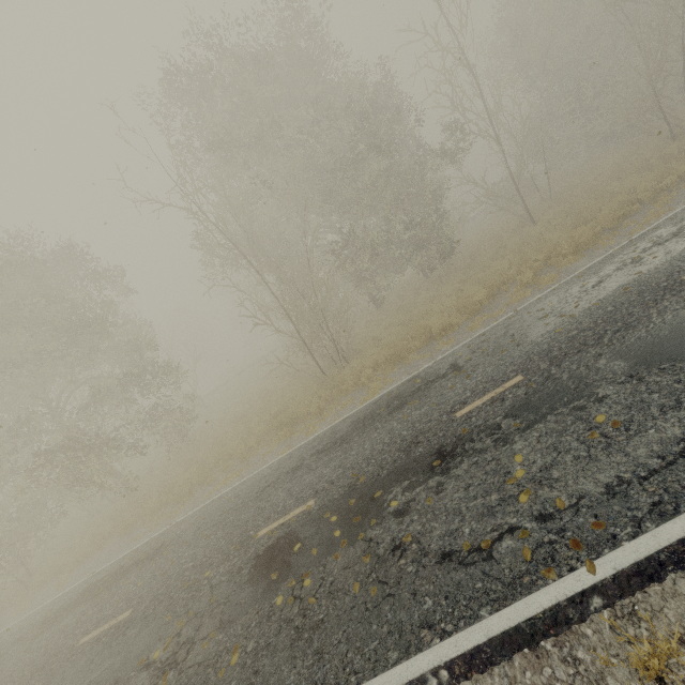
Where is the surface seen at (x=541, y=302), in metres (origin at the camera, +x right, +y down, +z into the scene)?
(5.54, -1.12, 9.56)

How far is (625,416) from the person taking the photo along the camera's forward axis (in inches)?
183

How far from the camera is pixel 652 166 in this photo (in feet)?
49.4

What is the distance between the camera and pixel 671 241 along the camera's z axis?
8.12 m

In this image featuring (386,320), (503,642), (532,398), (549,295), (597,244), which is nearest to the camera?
(503,642)

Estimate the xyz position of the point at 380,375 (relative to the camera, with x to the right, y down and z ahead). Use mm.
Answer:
(1413, 1214, 12734)

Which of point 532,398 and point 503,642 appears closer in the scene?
point 503,642

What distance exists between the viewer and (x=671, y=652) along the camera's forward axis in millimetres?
2648

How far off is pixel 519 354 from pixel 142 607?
10049 mm

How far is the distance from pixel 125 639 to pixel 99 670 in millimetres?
535

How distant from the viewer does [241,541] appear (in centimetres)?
759

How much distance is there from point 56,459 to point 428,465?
622 inches

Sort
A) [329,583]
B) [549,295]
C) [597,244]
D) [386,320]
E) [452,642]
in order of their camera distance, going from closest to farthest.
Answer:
[452,642] → [329,583] → [549,295] → [597,244] → [386,320]

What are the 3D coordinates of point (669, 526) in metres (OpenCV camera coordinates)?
(3.22, 1.81, 3.37)

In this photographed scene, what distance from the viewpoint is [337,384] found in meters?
13.8

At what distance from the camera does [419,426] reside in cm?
744

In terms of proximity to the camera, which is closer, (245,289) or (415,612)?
(415,612)

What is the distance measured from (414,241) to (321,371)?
9.10 metres

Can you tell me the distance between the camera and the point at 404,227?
19.3 metres

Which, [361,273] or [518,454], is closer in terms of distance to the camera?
[518,454]

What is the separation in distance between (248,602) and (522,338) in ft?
25.5

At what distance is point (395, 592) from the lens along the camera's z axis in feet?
14.5

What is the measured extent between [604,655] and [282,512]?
19.8 feet
